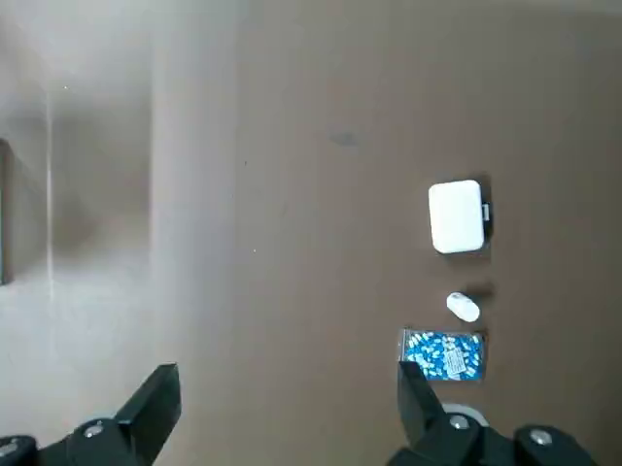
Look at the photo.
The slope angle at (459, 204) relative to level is 8°.
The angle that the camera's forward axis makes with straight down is 6°.
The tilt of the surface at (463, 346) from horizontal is 6°.
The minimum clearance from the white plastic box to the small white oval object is 0.071 m.
